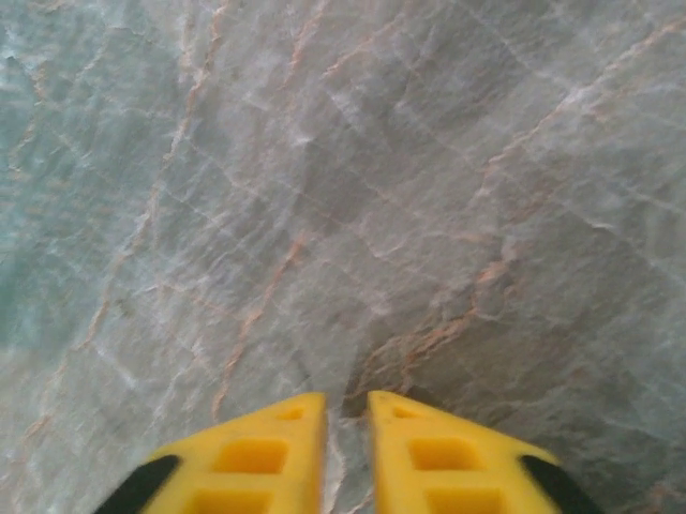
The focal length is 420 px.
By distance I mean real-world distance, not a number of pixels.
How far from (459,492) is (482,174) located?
0.06 meters

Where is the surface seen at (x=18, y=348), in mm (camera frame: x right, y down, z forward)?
(-128, 37, 162)

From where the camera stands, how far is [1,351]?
0.550ft

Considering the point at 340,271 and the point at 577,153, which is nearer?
the point at 577,153

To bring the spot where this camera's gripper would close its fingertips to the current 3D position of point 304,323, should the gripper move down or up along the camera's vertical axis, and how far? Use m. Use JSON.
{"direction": "up", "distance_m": 0.018}

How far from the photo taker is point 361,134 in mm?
91

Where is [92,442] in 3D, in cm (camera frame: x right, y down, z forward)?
(-8.9, 6.6, 14.5)

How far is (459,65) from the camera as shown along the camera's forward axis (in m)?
0.08

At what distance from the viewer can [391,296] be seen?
91 millimetres

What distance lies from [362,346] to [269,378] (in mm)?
29

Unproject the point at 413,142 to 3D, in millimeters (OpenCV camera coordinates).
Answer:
(14, -23, 86)

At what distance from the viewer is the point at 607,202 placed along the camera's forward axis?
72 mm

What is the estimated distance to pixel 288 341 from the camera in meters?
0.10

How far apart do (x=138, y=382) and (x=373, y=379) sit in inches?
3.21

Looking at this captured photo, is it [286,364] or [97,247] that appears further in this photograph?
[97,247]

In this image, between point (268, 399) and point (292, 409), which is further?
point (268, 399)

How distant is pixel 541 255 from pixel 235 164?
0.245 feet

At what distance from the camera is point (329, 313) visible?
9.8 centimetres

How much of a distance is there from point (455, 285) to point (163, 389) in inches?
3.73

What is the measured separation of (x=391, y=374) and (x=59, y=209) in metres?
0.13

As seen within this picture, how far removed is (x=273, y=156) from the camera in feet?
0.33

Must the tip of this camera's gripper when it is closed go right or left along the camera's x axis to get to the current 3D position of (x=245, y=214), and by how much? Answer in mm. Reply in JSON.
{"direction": "left", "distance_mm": 26}

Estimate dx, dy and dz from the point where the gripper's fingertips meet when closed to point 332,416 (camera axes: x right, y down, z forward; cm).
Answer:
(-0.4, 0.4, 0.7)

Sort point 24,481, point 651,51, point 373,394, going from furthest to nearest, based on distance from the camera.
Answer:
point 24,481
point 373,394
point 651,51

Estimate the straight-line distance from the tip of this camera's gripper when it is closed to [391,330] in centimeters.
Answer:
2.1

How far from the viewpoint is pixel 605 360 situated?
0.243ft

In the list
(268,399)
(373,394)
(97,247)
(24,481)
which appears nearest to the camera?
(373,394)
